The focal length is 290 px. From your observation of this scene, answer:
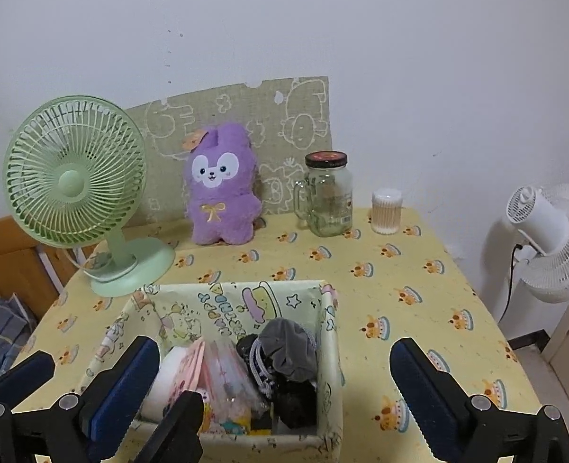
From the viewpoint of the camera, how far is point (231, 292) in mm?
265

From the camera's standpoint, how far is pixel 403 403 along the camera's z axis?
0.23 m

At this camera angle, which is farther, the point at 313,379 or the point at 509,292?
the point at 509,292

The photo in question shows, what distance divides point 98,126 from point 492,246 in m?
0.92

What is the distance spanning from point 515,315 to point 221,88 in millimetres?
1220

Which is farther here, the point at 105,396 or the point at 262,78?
the point at 262,78

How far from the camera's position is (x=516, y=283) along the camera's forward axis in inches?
20.81

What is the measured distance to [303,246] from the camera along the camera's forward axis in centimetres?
49.9

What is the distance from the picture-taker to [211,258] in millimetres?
493

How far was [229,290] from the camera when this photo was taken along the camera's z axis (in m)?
0.27

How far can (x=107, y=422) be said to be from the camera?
5.8 centimetres

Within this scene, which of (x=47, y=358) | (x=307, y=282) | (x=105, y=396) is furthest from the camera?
(x=307, y=282)

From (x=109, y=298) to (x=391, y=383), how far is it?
0.44 meters

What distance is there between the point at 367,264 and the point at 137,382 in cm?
39.4

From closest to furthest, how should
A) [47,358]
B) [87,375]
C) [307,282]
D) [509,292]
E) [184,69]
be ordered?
[47,358] < [87,375] < [307,282] < [184,69] < [509,292]

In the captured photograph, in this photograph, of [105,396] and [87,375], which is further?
[87,375]

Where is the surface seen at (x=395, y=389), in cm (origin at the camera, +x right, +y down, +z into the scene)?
(11.2, 15.3, 24.4)

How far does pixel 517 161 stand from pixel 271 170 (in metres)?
0.63

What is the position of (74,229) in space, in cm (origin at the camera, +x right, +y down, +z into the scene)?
(-28.2, -1.0, 32.1)

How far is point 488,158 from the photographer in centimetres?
55.9

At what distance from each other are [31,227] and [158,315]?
236 millimetres

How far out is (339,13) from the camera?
17.12 inches

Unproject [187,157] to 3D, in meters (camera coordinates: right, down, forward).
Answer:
(-0.181, -0.142, 0.520)
